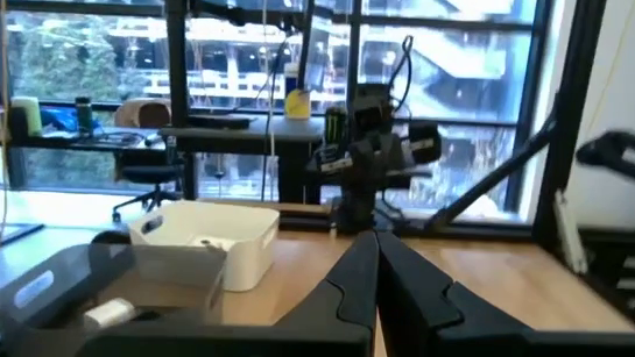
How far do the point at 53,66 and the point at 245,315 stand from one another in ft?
12.893

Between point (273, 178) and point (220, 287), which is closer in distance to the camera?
point (220, 287)

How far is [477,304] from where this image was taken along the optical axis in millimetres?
64

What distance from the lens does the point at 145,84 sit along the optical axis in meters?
3.441

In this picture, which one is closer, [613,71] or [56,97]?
[613,71]

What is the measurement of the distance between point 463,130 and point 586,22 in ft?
9.542

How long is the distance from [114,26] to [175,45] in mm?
2791

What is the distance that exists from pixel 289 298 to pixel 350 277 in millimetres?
467

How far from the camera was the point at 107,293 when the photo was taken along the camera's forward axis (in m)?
0.493

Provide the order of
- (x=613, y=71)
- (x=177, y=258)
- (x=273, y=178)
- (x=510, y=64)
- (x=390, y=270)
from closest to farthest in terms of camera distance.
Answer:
(x=390, y=270) < (x=177, y=258) < (x=273, y=178) < (x=613, y=71) < (x=510, y=64)

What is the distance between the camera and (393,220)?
0.770 metres

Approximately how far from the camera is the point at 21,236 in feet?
9.410

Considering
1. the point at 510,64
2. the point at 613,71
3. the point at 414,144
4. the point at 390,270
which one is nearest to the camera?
the point at 390,270

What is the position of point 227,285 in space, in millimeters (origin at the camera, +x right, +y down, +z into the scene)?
(-124, 149, 523)

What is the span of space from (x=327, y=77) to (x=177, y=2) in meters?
2.476

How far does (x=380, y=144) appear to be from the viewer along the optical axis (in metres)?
0.574

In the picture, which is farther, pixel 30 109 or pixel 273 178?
pixel 30 109

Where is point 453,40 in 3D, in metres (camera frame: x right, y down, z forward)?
(1.190, -1.208, 3.261)

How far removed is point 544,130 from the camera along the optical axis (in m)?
0.682

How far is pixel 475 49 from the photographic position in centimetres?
326.3

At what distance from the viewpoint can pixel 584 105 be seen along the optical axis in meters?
0.655

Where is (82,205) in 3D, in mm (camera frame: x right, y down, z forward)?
(-2216, 255, 3598)

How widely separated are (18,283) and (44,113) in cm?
241.9
